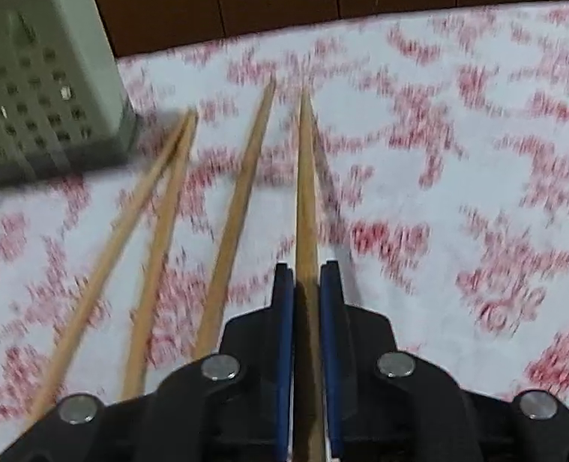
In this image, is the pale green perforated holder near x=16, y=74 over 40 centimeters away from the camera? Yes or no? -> No.
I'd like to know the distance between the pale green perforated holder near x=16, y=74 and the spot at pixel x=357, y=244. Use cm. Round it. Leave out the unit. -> 21
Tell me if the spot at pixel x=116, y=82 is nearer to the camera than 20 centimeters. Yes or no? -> No.
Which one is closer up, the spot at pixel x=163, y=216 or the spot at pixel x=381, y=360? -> spot at pixel x=381, y=360
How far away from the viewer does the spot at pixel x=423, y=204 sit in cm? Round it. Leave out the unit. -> 23
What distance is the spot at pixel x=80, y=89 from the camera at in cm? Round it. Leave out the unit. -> 24
